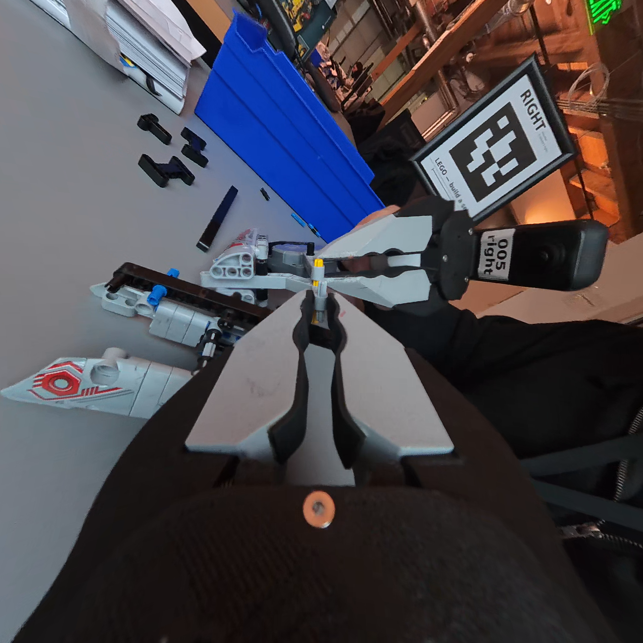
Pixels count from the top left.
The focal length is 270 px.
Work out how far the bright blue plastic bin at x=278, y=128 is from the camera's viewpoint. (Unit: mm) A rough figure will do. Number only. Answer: 321
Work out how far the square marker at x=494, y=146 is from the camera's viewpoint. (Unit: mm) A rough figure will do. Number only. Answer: 651
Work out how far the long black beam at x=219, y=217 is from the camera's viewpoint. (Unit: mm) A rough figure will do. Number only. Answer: 237
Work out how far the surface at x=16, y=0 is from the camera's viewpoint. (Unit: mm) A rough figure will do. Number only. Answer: 196
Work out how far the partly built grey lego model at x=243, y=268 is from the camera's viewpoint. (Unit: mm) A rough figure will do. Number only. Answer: 150
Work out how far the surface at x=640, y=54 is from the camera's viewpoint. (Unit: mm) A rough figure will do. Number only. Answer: 2705
